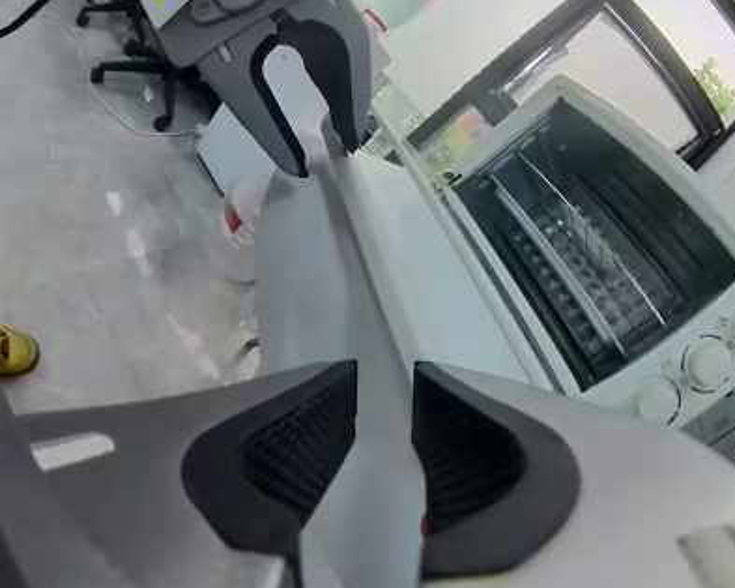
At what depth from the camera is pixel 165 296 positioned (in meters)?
0.727

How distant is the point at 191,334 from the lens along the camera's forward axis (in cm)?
74.7

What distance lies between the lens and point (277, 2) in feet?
0.319

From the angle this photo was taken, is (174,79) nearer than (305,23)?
No

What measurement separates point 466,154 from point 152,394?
834 mm

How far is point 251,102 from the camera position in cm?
13.1

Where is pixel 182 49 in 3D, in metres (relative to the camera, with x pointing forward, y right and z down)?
(0.097, -0.099, -0.118)

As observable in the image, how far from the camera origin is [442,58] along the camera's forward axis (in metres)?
1.006

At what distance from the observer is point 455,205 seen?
367 mm

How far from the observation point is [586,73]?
33.19 inches

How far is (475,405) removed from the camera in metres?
0.073

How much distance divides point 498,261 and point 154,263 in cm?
88.6

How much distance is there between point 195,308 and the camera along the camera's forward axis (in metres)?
0.786

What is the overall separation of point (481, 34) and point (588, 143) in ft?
3.730

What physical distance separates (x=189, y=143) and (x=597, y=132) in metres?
1.358

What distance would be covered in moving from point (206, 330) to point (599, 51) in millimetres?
1945

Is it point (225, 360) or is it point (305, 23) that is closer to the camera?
point (305, 23)

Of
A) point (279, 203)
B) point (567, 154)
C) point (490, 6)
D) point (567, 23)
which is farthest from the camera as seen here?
point (490, 6)

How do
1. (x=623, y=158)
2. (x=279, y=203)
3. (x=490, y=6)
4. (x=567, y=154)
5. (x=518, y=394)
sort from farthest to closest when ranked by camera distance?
(x=490, y=6)
(x=567, y=154)
(x=623, y=158)
(x=279, y=203)
(x=518, y=394)

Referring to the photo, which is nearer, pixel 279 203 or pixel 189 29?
pixel 189 29

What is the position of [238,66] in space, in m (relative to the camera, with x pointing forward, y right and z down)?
(0.115, -0.073, -0.119)

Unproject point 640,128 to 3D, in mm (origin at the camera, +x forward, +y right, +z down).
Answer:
(199, 304, -164)

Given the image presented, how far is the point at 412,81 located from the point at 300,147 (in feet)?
4.403
